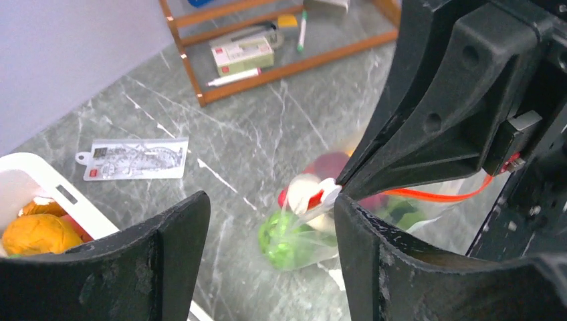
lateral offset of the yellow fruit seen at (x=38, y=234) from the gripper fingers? left: 27.3 cm
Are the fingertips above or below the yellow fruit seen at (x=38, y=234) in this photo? above
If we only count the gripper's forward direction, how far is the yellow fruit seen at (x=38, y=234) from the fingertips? 5.8 cm
